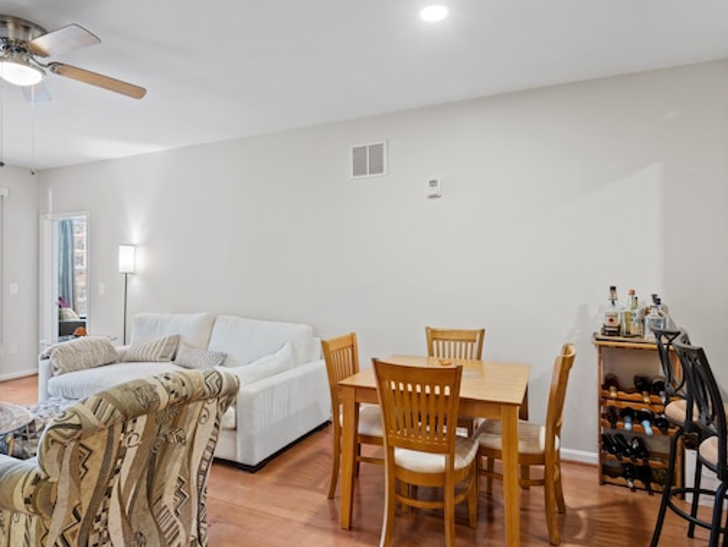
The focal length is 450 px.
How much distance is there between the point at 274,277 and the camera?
4.49m

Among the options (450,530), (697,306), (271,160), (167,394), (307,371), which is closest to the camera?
(167,394)

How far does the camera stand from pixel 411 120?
3.87 metres

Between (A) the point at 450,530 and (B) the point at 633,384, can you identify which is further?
(B) the point at 633,384

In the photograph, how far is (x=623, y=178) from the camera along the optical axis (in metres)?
3.22

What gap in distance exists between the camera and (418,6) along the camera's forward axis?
2410mm

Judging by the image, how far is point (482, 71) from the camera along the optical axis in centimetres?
317

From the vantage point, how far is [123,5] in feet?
7.72

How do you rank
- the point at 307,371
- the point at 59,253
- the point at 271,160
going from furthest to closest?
the point at 59,253
the point at 271,160
the point at 307,371

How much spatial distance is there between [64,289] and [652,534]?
26.5 ft

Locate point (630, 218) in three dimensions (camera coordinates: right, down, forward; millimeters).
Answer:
(1849, -378, 3196)

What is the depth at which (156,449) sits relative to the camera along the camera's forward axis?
1.80 m

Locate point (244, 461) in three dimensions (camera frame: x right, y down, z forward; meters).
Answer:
(-0.84, 1.31, 3.13)

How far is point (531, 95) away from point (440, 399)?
8.39ft

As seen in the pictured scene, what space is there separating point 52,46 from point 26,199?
4.59m

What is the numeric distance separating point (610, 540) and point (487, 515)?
61 centimetres

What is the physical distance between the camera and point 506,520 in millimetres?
2094

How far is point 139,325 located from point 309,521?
3.22 meters

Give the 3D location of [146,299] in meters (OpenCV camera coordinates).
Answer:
(-2.54, 0.31, 5.23)

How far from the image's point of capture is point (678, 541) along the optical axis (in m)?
2.33

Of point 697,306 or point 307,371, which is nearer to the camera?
point 697,306

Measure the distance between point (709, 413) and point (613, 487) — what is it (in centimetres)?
129

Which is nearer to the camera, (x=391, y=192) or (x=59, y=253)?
(x=391, y=192)
